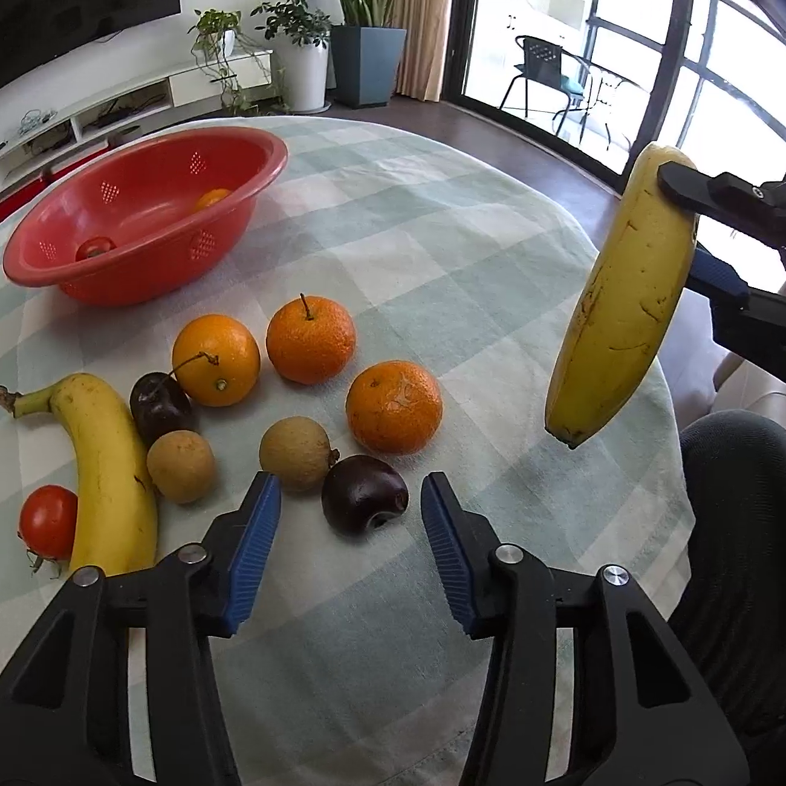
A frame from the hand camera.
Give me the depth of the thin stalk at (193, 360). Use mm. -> 138 millimetres
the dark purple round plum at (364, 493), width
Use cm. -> 3 centimetres
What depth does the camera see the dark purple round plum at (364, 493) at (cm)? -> 12 centimetres
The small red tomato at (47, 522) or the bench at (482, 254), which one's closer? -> the small red tomato
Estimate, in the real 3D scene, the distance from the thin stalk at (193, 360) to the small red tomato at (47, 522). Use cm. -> 9 centimetres
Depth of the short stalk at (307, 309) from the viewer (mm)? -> 155 millimetres
